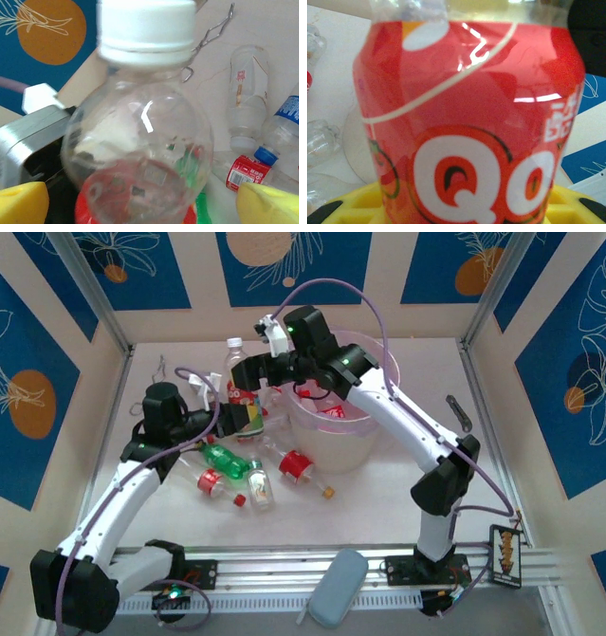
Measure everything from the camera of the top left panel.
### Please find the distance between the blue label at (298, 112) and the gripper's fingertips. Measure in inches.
13.0

